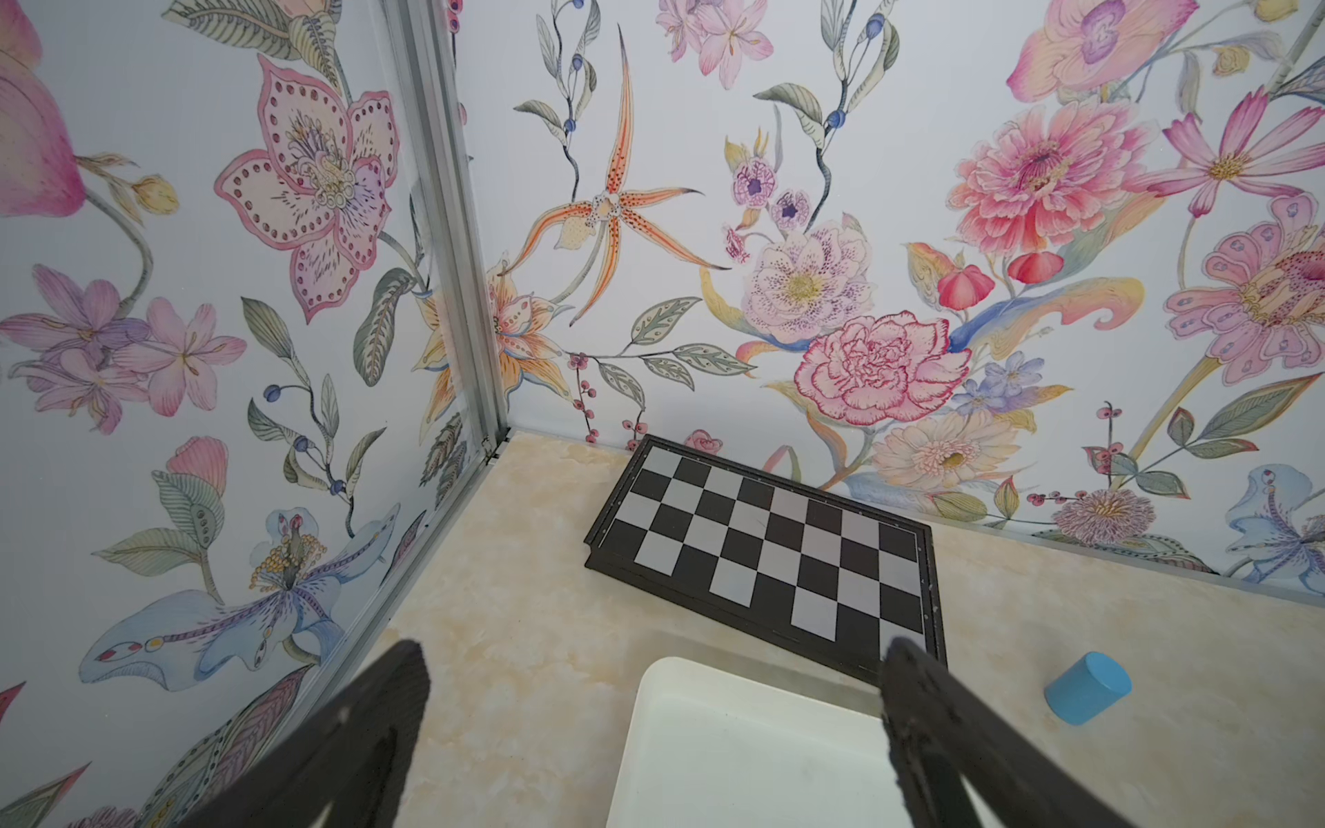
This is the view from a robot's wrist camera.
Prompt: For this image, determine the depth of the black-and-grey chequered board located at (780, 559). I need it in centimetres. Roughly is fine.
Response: 43 cm

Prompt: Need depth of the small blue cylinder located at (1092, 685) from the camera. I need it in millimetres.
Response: 353 mm

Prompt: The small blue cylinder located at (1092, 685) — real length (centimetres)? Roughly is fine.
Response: 6 cm

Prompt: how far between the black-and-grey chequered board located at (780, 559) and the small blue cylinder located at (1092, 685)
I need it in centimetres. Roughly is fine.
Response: 24 cm

